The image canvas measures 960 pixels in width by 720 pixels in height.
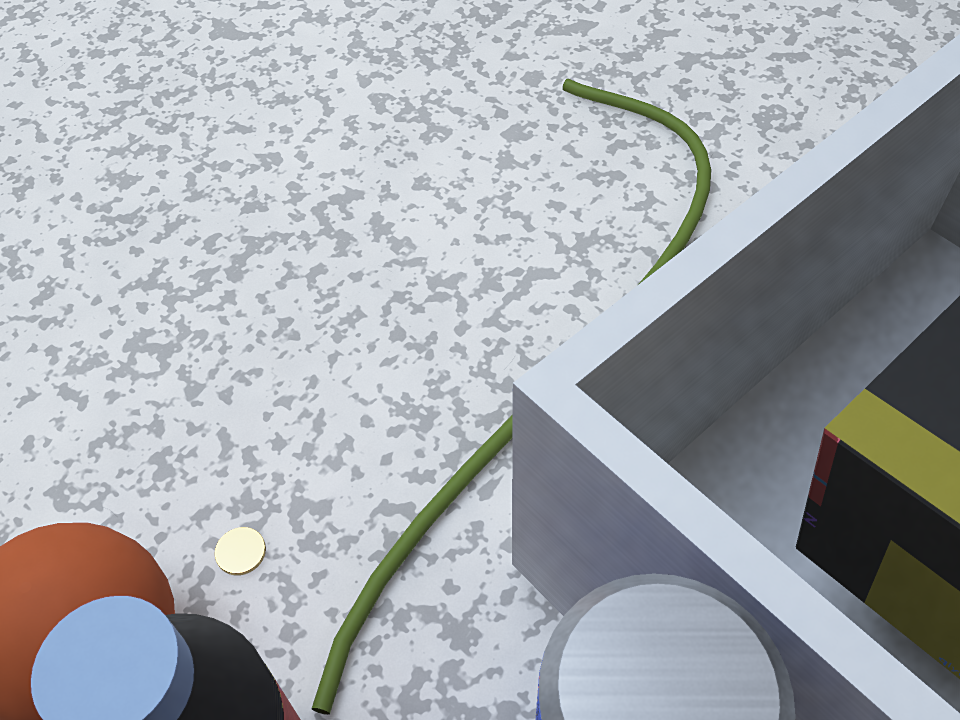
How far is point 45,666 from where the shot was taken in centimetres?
20.5

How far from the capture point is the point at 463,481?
1.231ft

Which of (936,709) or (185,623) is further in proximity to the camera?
(185,623)

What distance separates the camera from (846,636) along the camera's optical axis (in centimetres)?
22.2

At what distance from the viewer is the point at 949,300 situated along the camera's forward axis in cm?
42.2

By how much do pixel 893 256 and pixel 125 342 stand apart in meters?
0.334

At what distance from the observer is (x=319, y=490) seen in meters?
0.381

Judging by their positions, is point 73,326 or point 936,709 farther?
point 73,326

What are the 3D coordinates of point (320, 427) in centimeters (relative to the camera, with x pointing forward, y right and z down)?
(39.7, -6.4, 2.7)

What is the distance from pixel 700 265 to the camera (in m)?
0.285

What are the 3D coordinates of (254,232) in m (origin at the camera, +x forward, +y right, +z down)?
(0.459, -0.105, -0.059)

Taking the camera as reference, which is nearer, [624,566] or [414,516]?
[624,566]

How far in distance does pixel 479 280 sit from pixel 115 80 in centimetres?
23.9

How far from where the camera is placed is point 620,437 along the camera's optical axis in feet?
0.830

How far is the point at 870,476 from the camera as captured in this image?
0.807ft

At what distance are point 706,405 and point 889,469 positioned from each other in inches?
5.02

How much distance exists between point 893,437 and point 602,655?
9.6 cm
